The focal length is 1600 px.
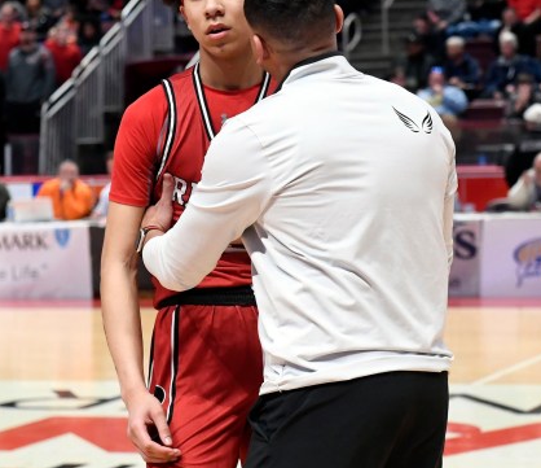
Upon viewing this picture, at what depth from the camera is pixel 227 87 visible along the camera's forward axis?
4113 millimetres

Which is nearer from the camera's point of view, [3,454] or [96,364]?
[3,454]

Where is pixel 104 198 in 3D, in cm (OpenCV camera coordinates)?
(-191, -40, 1836)

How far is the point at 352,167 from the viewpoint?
3209mm

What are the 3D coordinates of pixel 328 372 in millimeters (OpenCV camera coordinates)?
(115, 276, 3183)

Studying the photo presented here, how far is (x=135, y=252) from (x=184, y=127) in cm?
34

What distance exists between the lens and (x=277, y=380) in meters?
3.26

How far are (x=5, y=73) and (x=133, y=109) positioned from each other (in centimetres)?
2026

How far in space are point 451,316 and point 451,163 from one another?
11.4m

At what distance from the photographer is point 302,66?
11.0ft

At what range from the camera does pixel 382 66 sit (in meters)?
23.3

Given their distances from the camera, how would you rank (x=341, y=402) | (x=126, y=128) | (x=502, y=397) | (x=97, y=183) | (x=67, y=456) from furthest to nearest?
(x=97, y=183) > (x=502, y=397) > (x=67, y=456) > (x=126, y=128) > (x=341, y=402)

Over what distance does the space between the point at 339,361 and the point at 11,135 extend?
67.8 feet

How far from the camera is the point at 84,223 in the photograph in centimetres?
1765

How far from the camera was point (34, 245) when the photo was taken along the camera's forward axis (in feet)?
58.8

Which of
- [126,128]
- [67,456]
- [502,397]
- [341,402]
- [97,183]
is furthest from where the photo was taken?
[97,183]

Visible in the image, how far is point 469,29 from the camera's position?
72.2ft

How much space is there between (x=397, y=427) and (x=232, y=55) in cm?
124

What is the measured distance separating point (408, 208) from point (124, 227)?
3.04ft

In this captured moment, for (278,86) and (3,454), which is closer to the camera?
(278,86)

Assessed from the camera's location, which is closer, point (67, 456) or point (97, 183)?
point (67, 456)

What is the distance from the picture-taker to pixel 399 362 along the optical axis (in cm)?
320

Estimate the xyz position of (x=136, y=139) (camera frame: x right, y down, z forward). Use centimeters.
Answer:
(-33, -23, 396)
